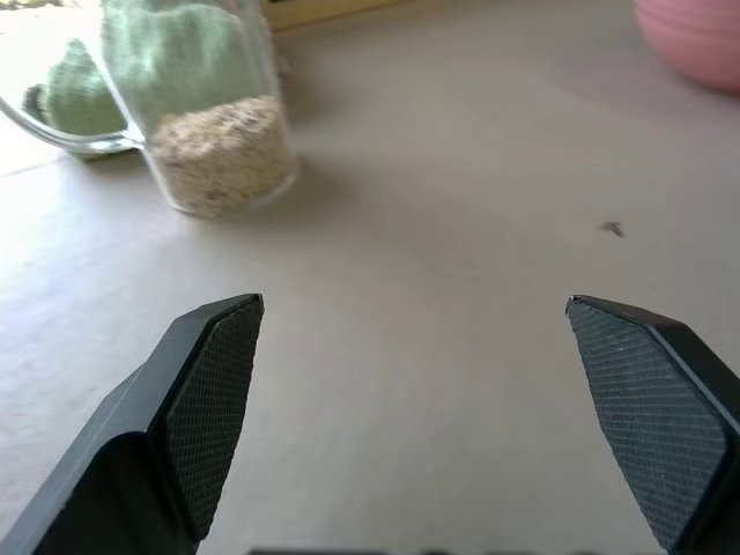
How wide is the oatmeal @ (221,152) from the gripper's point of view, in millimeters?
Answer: ~54 millimeters
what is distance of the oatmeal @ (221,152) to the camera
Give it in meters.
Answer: ~0.180 meters
